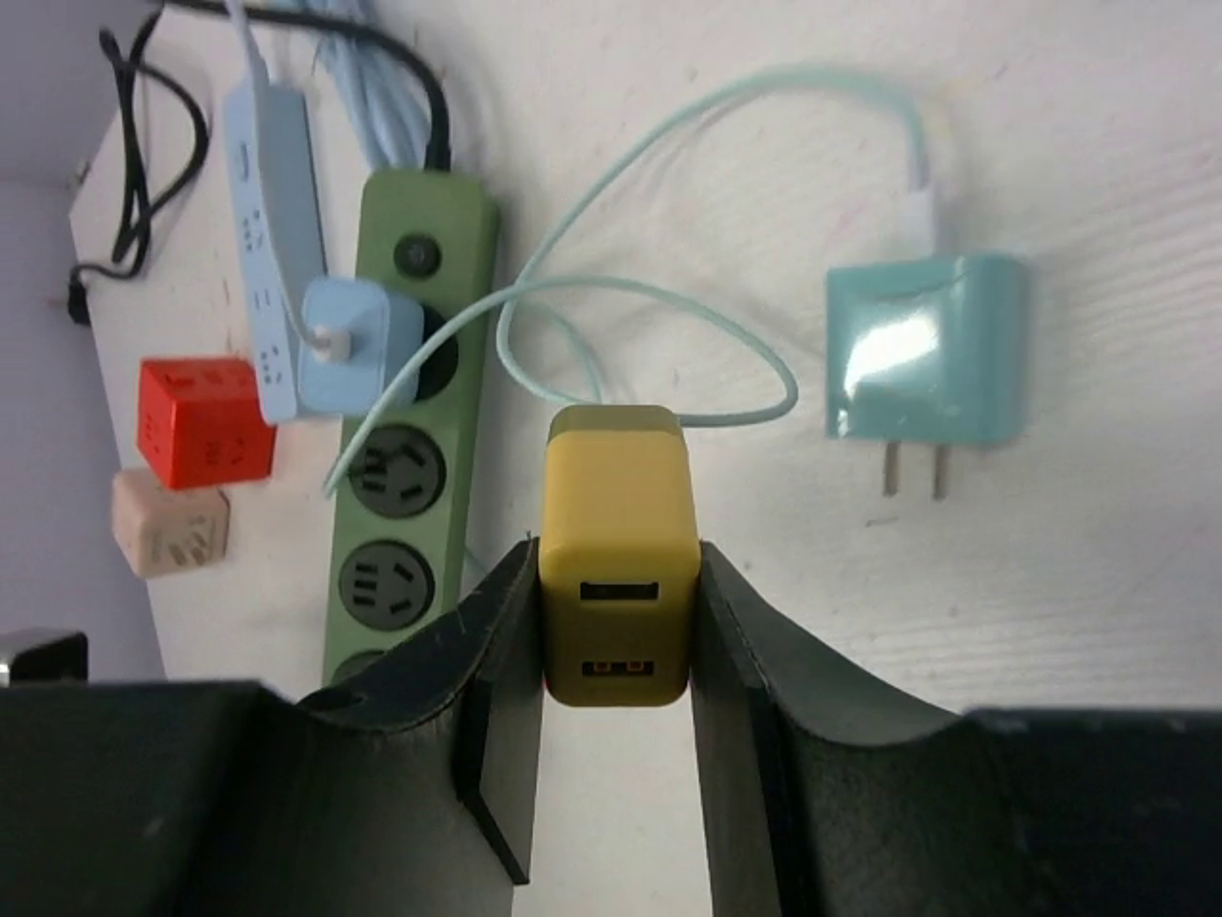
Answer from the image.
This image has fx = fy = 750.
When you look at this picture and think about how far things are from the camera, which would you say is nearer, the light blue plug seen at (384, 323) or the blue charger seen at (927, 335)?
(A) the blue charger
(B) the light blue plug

A

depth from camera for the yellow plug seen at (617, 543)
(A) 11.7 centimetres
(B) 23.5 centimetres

A

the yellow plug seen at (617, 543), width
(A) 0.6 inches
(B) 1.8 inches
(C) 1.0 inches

C

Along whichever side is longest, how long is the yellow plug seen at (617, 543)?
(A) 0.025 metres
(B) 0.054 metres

B

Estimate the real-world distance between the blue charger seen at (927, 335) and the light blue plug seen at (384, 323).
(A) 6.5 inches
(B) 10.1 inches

A

